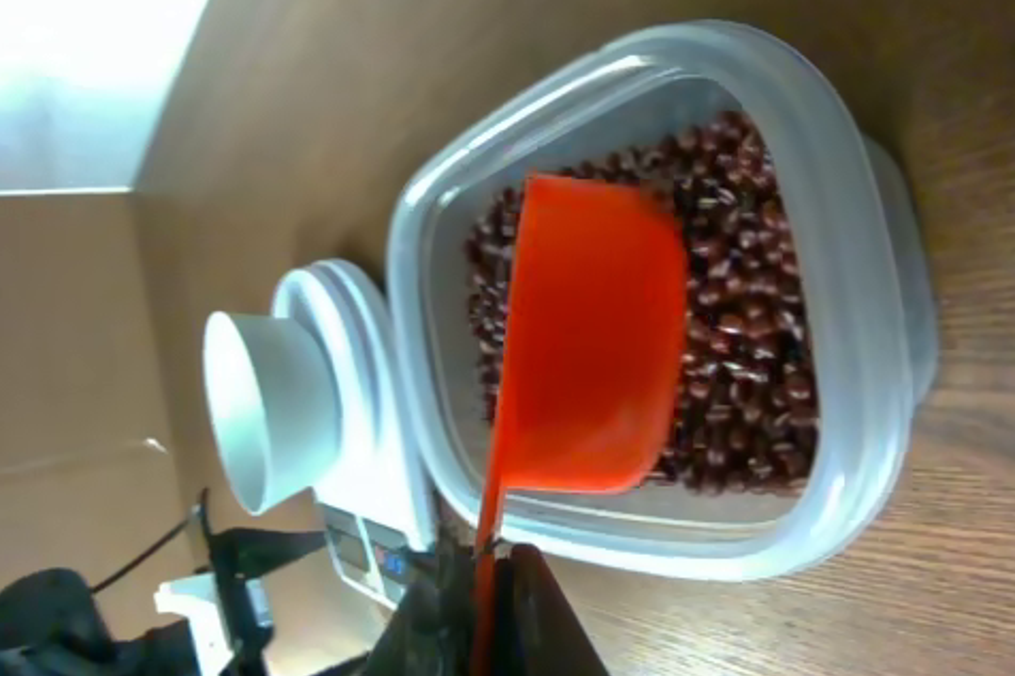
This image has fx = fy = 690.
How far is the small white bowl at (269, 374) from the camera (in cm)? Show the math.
True size ~ 10.0 cm
Edge pixels: (258, 316), (288, 495)
Size in pixels = sqrt((288 - 258)**2 + (495 - 316)**2) = 181 px
Depth = focal length * true size / size in pixels = 690 * 10.0 / 181 = 38.1 cm
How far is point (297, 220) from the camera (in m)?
0.52
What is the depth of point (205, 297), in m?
0.80
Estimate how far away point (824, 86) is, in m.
0.12
